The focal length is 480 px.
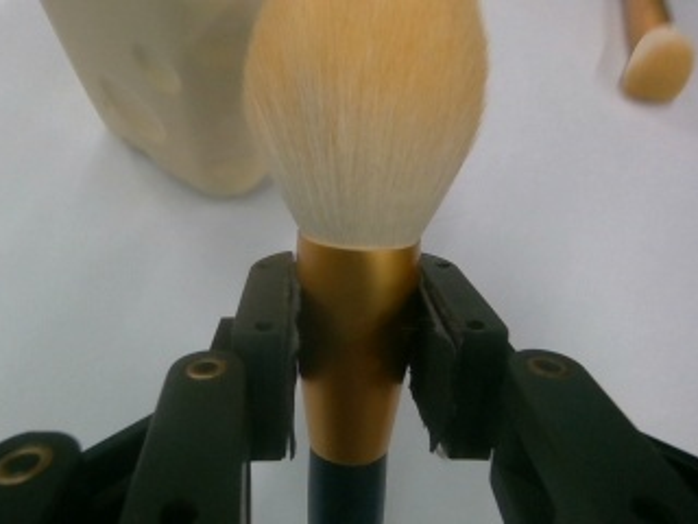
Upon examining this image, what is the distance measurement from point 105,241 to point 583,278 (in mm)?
210

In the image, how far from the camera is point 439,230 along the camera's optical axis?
0.717 ft

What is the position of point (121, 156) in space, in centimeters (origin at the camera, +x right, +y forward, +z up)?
(-10.2, 20.3, 4.7)

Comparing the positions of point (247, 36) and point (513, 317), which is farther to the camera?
point (513, 317)

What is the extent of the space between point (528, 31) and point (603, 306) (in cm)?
15.8

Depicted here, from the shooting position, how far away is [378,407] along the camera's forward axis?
0.088m

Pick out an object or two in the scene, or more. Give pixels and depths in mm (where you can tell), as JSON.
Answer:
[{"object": "brush", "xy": [367, 132]}, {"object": "cup", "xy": [171, 88], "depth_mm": 136}]

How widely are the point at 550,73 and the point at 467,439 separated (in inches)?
9.63

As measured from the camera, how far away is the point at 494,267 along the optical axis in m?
0.217

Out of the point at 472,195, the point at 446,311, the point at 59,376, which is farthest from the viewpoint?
the point at 472,195

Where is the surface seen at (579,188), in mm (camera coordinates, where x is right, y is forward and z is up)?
(111, 241, 36)

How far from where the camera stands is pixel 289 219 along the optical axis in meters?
0.207

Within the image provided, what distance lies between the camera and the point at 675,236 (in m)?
0.240

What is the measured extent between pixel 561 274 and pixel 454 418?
0.166 metres

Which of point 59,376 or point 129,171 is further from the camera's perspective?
point 129,171

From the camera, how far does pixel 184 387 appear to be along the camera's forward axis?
63mm

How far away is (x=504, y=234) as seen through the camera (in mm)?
224

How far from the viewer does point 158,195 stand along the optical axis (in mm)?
199
